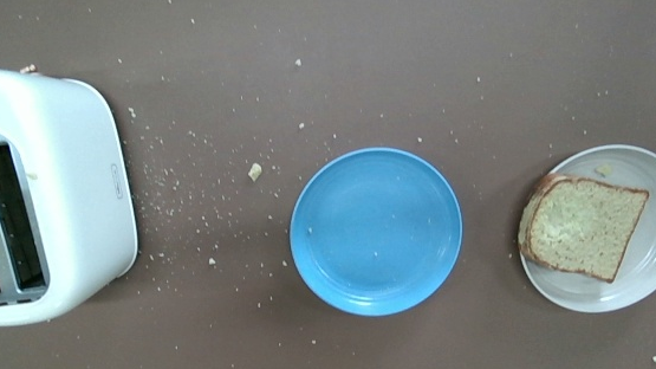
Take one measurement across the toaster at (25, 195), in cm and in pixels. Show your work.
True size ~ 21.2 cm
Edges: (0, 70), (50, 318)
Apparent size = sqrt((50 - 0)**2 + (318 - 70)**2) = 253 px
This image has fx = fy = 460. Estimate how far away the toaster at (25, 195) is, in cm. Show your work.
Distance from the camera = focal length * true size / apparent size = 460 * 21.2 / 253 = 38.5 cm
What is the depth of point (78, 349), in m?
0.587
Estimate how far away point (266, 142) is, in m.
0.529
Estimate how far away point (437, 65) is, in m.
0.509
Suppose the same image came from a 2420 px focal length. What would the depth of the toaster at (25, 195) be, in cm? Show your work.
Distance from the camera = focal length * true size / apparent size = 2420 * 21.2 / 253 = 202.8 cm
